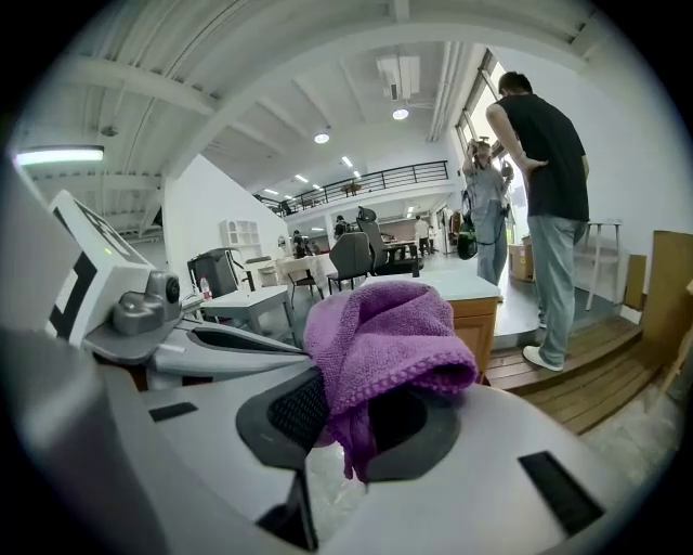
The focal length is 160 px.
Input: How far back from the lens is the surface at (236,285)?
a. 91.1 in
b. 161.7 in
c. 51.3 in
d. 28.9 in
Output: a.
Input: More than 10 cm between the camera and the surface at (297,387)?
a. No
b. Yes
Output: a.
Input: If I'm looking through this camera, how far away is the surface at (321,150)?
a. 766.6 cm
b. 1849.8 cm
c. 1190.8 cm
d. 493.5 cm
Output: d.
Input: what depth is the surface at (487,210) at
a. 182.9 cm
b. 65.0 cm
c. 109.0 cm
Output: c.
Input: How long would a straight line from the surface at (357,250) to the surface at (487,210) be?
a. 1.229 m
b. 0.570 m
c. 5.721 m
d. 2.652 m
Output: a.
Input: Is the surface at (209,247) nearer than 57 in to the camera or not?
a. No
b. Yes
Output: a.
